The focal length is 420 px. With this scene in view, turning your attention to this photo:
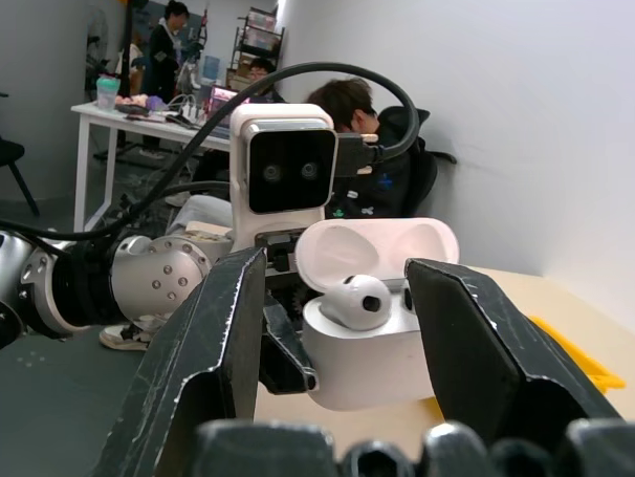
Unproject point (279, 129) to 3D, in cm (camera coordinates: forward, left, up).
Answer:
(17.6, 1.6, 4.6)

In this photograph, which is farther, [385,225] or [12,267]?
[12,267]

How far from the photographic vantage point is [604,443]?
1.69 inches

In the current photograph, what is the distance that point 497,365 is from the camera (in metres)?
0.064

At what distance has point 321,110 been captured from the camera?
0.633 feet

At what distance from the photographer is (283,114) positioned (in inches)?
7.24

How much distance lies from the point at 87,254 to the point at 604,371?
47.9 cm

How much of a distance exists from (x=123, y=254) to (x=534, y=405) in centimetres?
24.8

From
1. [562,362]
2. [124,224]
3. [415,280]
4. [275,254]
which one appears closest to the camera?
[562,362]

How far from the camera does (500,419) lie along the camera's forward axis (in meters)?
0.063

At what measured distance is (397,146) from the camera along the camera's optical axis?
0.225m

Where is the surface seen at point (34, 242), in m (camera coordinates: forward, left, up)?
(0.265, 0.185, -0.003)

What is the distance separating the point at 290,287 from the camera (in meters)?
0.172

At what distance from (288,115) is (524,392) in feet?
0.501

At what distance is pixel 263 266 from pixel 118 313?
0.629ft

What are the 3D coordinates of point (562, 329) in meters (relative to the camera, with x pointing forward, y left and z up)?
(0.663, -0.391, -0.146)

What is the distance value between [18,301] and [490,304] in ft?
0.927

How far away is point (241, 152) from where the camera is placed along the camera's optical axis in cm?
18.1

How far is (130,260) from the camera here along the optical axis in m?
0.252

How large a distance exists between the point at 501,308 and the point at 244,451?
4.9 centimetres

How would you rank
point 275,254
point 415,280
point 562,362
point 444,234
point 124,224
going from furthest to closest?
point 124,224, point 275,254, point 444,234, point 415,280, point 562,362

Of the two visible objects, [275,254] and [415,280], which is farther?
[275,254]

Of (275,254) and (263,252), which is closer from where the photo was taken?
(263,252)
